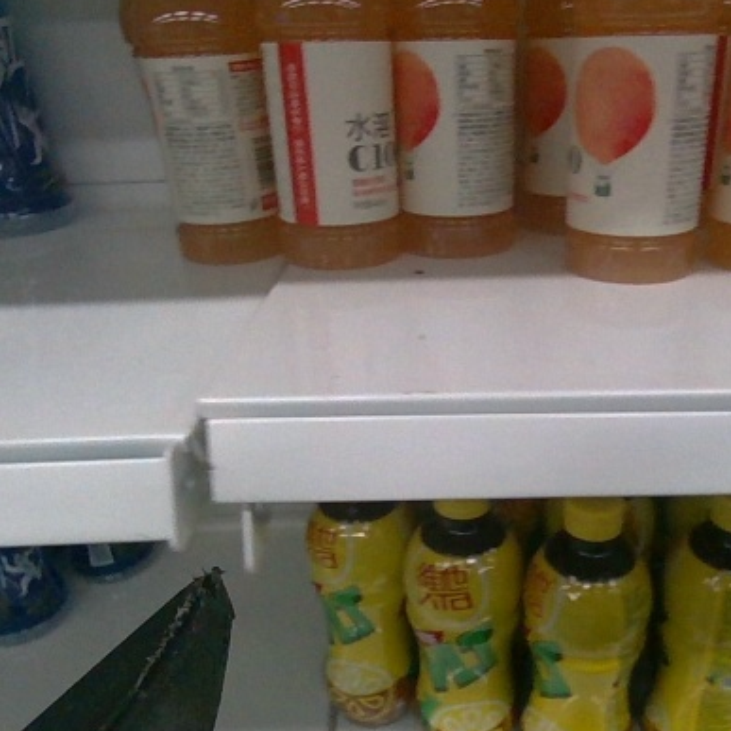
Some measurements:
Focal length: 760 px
Does the red label near column 293, row 82 lie left or right of the jaws?
=> Left.
Robot, how far up or down in your own frame do you need to shift to line up with the red label near column 293, row 82?
=> 3.4 cm up.
how far ahead of the gripper tips is the red label near column 293, row 82 along its axis
=> 31.1 cm.
